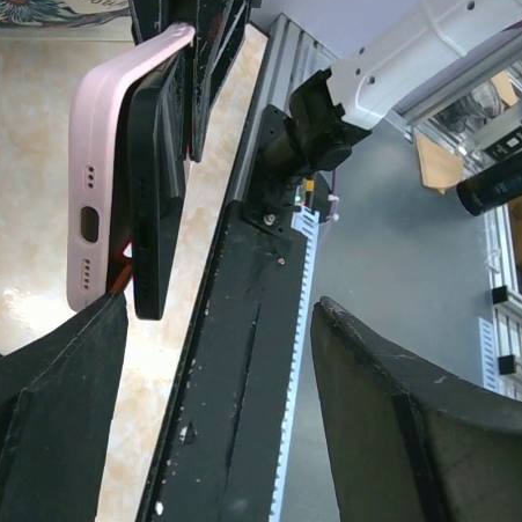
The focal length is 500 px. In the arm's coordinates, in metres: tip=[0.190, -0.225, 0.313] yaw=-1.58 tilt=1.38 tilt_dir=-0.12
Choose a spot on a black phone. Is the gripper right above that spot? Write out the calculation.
Black phone: pixel (156, 134)
Where the gripper would land: (16, 427)
Offset right in the image ≈ -0.033 m (as if seen from straight overhead; perspective puts the point's pixel right of the landing spot)
Offset up in the image ≈ 0.032 m
Image right, in the arm's axes = (cos(yaw), sin(yaw)) = (cos(-1.58), sin(-1.58)) = (-0.009, -1.000)
Image up, in the arm's axes = (-sin(yaw), cos(yaw)) = (1.000, -0.009)
Move = offset right × image right + offset up × image up = -0.033 × (-0.009, -1.000) + 0.032 × (1.000, -0.009) = (0.032, 0.033) m
Goal = tip + move = (0.190, -0.225) + (0.032, 0.033) = (0.222, -0.192) m
Distance to move = √(0.032² + 0.033²) = 0.046 m
Lined up (within 0.02 m)? 0.046 ≥ 0.02, so no
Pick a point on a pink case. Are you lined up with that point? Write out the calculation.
Pink case: pixel (105, 85)
Where the gripper would land: (16, 427)
Offset right in the image ≈ -0.048 m (as if seen from straight overhead; perspective puts the point's pixel right of the landing spot)
Offset up in the image ≈ 0.041 m
Image right, in the arm's axes = (cos(yaw), sin(yaw)) = (cos(-1.58), sin(-1.58)) = (-0.009, -1.000)
Image up, in the arm's axes = (-sin(yaw), cos(yaw)) = (1.000, -0.009)
Move = offset right × image right + offset up × image up = -0.048 × (-0.009, -1.000) + 0.041 × (1.000, -0.009) = (0.041, 0.048) m
Goal = tip + move = (0.190, -0.225) + (0.041, 0.048) = (0.231, -0.177) m
Distance to move = √(0.041² + 0.048²) = 0.063 m
Lined up (within 0.02 m)? 0.063 ≥ 0.02, so no
